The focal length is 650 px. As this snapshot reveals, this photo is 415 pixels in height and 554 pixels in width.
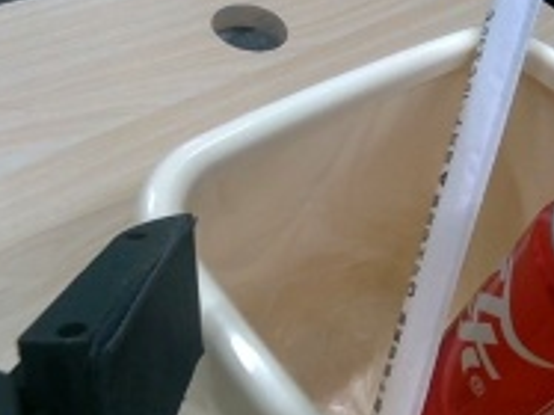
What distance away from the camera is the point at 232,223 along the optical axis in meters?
0.172

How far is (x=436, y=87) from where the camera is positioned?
206 mm

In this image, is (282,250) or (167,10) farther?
(167,10)

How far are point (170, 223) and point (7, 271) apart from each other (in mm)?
222

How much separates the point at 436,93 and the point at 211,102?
19.4cm

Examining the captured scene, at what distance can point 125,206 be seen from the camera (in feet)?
1.063

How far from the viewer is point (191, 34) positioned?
1.364 feet

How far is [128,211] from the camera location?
32.2cm

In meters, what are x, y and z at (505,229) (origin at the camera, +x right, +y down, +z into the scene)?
(0.092, 0.009, 0.250)

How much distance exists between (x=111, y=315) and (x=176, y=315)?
1.7cm

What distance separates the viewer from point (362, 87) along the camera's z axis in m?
0.179

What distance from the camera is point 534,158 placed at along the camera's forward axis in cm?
22.7

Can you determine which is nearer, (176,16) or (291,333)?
(291,333)

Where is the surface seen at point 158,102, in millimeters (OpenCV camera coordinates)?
(-65, -59, 372)

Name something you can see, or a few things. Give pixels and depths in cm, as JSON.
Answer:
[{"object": "can", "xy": [522, 360], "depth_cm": 14.9}]

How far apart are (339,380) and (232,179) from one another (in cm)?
14.8

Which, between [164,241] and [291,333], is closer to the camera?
[164,241]

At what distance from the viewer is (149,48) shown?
1.312 ft
